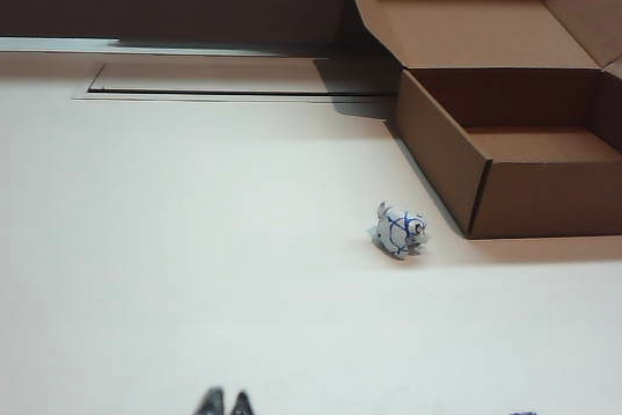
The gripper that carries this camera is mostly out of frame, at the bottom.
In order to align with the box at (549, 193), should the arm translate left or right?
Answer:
Right.
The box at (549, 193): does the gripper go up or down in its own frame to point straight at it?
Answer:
Down.
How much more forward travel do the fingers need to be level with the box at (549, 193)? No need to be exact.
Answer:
25 cm.
